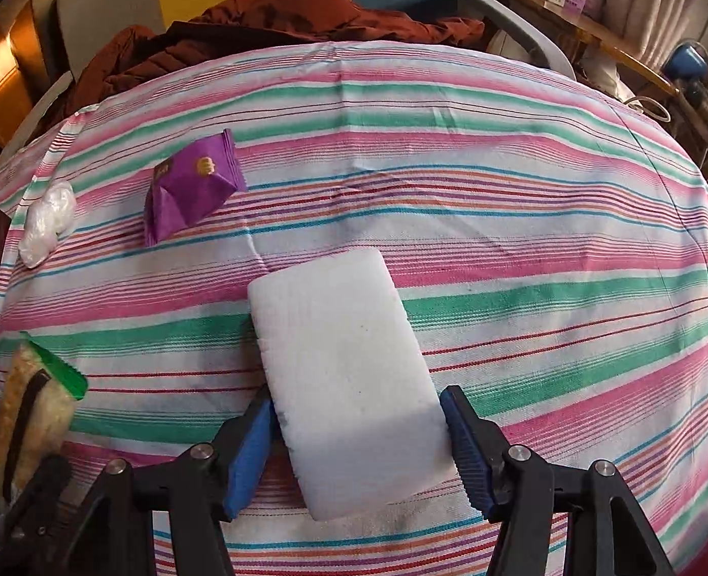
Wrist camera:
Prompt: Measured from the camera, is the surface at (104, 430) farther than the surface at (586, 478)? Answer yes or no.
Response: yes

Prompt: Can you tell how far the surface at (170, 305) is from the camera?
Response: ~137 millimeters

Prompt: Is it the surface at (500, 199) or the surface at (546, 437) that's farther from the camera?
Response: the surface at (500, 199)

Prompt: What depth would a depth sensor at the camera report for the surface at (296, 146)?
Response: ~178 millimeters

Prompt: Along the viewing direction, how far away is the surface at (276, 130)?
Response: ~184 millimeters

Prompt: Work out how far the surface at (586, 478) is from the surface at (276, 130).
Response: ~234 millimeters

